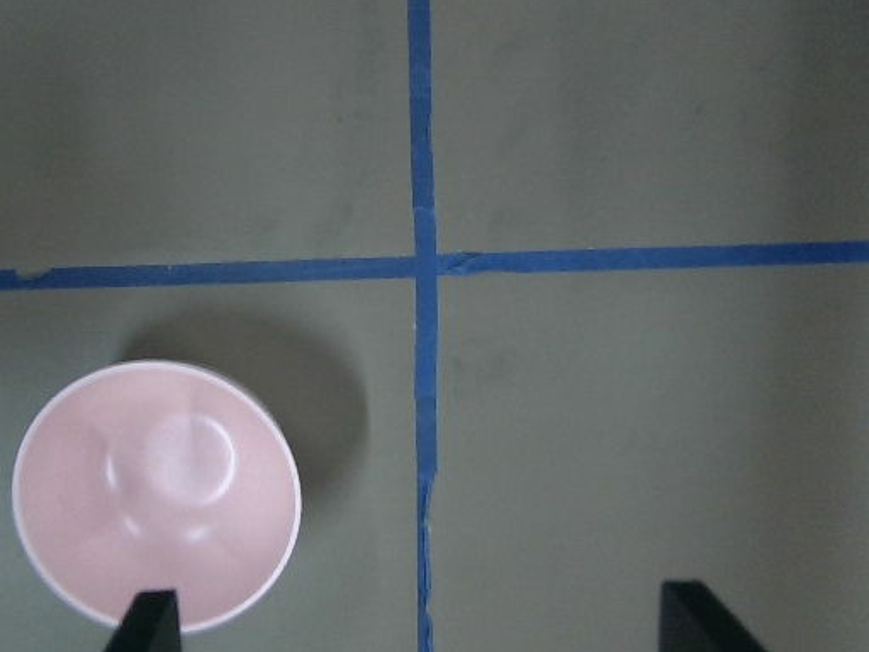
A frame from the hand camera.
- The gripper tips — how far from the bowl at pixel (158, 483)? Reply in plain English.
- The bowl sits 24.2 cm from the gripper's fingertips.
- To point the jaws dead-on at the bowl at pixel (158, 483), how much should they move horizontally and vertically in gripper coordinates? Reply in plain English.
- Go 10.8 cm left and 4.2 cm down.
